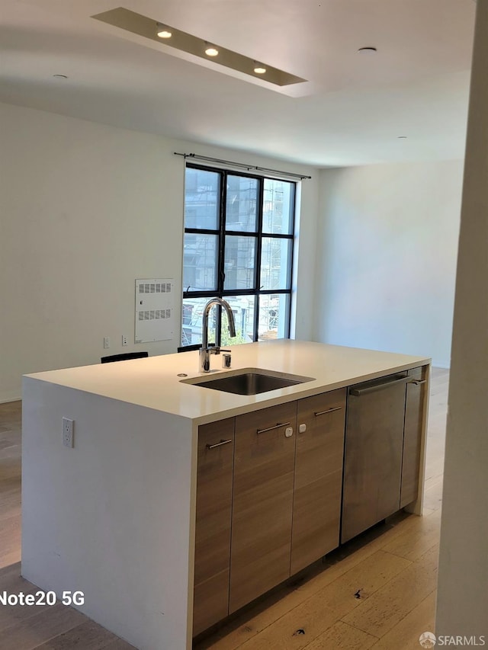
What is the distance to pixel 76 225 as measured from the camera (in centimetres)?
608

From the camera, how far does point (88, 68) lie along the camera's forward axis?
4254mm

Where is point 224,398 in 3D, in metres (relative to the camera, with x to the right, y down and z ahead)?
(-0.07, 0.28, 2.28)

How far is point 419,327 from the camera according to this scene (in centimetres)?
845

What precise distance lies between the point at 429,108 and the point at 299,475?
3.95 m

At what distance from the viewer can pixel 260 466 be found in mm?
2311

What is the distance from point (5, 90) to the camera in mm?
4945

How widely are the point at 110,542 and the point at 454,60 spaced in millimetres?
3079

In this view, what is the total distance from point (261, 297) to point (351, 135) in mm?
2914

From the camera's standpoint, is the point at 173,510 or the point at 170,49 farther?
the point at 170,49

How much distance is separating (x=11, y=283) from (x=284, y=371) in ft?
11.8

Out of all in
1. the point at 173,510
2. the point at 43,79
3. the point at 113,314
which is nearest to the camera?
the point at 173,510

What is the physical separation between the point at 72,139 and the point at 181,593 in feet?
16.4

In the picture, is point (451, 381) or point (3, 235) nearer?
point (451, 381)

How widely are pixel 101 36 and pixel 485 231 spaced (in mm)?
3211

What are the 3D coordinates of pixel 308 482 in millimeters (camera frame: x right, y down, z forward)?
(274, 671, 2588)

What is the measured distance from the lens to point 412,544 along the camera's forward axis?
3.05 m

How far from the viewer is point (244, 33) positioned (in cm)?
301

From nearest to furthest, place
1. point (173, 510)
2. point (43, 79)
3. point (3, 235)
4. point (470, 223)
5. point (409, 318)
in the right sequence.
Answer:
point (470, 223) → point (173, 510) → point (43, 79) → point (3, 235) → point (409, 318)

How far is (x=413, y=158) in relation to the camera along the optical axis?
8.02m

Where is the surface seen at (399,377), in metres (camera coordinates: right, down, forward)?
(0.81, 0.27, 3.18)

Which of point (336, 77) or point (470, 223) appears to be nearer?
point (470, 223)

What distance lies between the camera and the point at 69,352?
6.14 m
